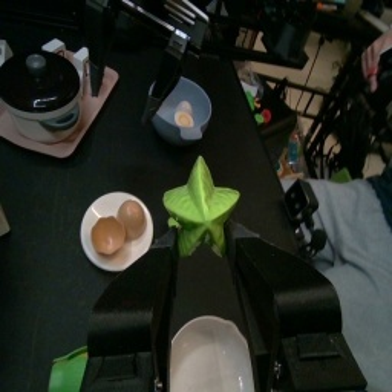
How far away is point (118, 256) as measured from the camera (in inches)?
13.04

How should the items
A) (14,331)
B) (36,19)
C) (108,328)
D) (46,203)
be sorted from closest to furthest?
(108,328)
(14,331)
(46,203)
(36,19)

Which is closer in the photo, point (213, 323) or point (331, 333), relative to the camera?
point (331, 333)

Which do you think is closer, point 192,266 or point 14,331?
point 14,331

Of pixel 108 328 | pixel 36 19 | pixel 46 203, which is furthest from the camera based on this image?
pixel 36 19

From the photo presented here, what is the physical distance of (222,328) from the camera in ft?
1.036

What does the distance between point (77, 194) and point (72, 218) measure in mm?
31

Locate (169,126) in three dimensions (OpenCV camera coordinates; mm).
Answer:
(-50, -96, 431)

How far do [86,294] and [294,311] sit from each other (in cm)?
29.5

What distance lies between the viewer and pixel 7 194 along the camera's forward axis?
0.335 m

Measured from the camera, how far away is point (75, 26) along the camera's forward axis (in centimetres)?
55.0

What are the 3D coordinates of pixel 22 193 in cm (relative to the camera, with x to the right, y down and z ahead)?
(-25.2, -0.4, 34.2)

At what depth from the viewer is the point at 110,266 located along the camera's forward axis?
0.322 meters

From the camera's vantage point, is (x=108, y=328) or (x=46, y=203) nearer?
(x=108, y=328)

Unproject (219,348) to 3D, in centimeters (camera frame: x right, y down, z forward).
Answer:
(3.0, 14.7, 31.0)

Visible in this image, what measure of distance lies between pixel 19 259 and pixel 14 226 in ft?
0.130

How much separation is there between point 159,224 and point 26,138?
0.233 m

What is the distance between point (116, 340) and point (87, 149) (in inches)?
15.35

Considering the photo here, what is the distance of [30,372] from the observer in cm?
25.4

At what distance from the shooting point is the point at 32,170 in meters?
0.363

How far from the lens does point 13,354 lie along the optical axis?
0.258 metres

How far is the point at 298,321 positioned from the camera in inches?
2.83
